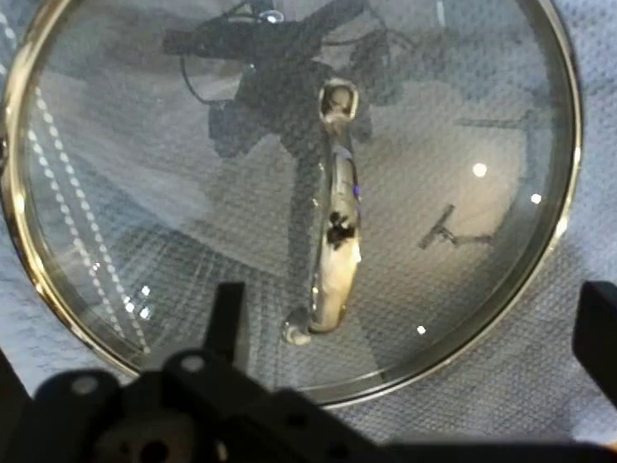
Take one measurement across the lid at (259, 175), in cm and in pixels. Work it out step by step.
Physical size ≈ 24.4 cm
Edge pixels: (0, 175), (574, 175)
Size in pixels = 574 - 0 = 574 px
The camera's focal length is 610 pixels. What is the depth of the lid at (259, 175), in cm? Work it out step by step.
Distance from the camera = focal length × physical size / size in pixels = 610 × 24.4 / 574 = 25.9 cm
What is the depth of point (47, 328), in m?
0.291
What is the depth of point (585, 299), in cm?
15.6
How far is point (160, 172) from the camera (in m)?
0.259
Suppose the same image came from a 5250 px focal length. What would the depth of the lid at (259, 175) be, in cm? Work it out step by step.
Distance from the camera = focal length × physical size / size in pixels = 5250 × 24.4 / 574 = 223.2 cm
